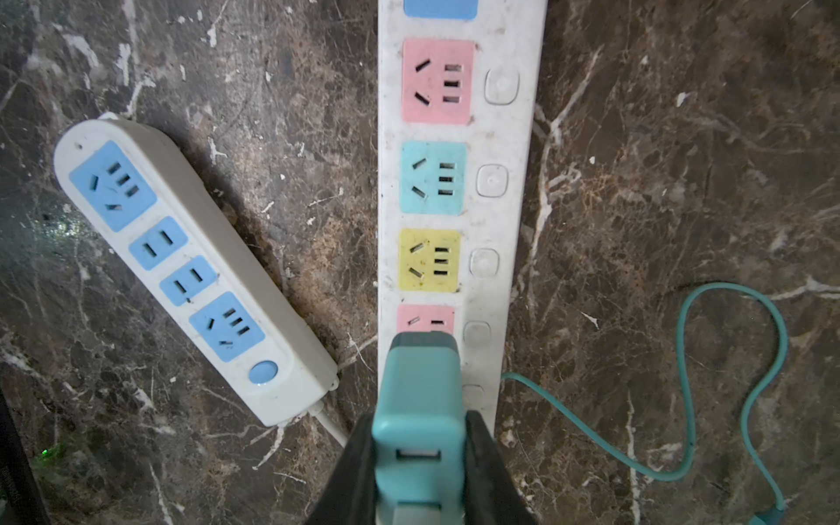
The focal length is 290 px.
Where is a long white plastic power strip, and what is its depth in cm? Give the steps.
Location: (459, 70)
Endpoints: (378, 213), (519, 215)
Span in pixels = √((519 − 378)² + (215 − 213)²) = 141 px
Actual span ≈ 7.5 cm
Distance from the camera = focal length × actual span / span in pixels = 290 × 7.5 / 141 = 15.4 cm
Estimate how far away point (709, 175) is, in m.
0.183
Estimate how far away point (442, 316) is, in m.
0.173
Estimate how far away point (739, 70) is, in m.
0.168
